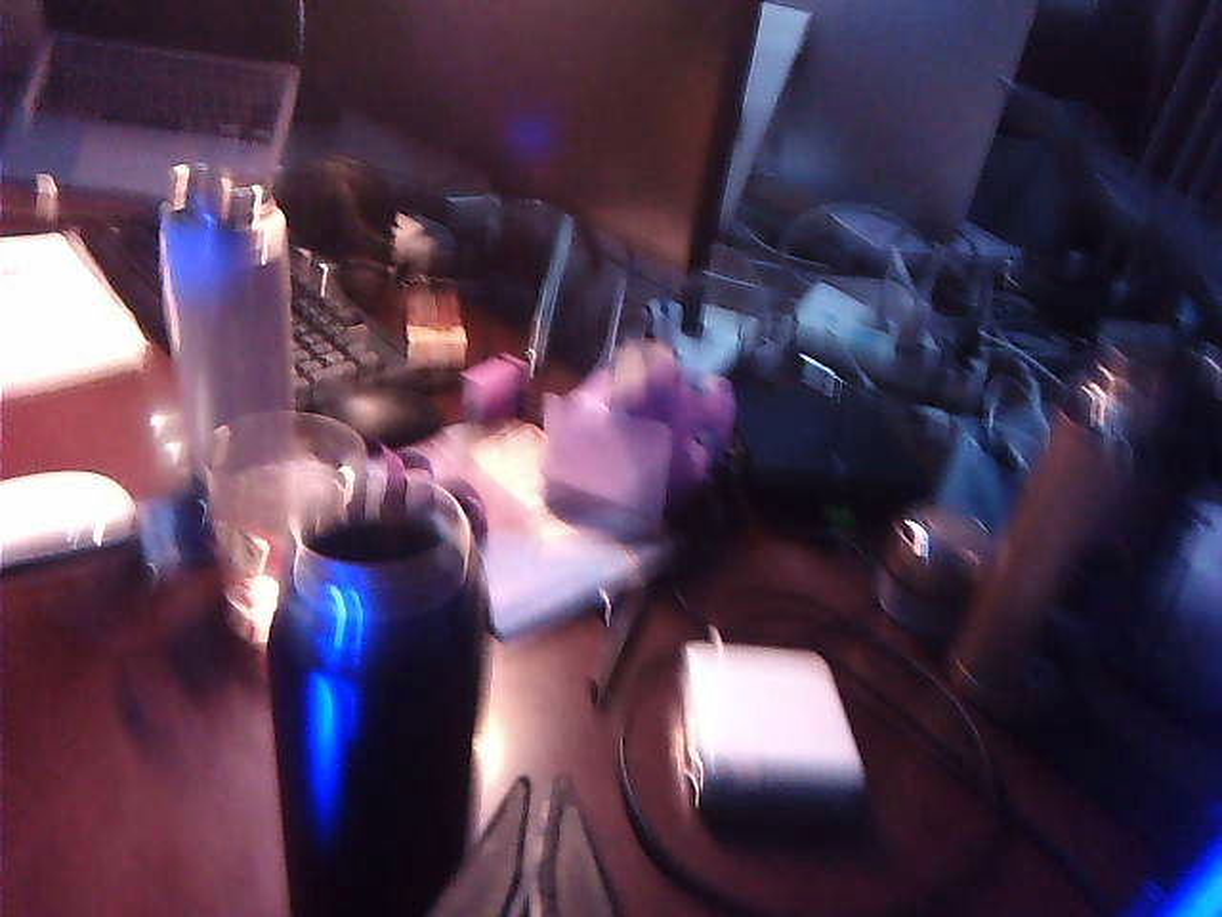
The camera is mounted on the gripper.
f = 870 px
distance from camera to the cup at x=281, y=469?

Approx. 459mm.

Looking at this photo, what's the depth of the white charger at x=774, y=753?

Approx. 411mm.

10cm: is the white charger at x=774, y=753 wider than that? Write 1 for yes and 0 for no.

0

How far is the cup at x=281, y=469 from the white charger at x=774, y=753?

Approx. 288mm.

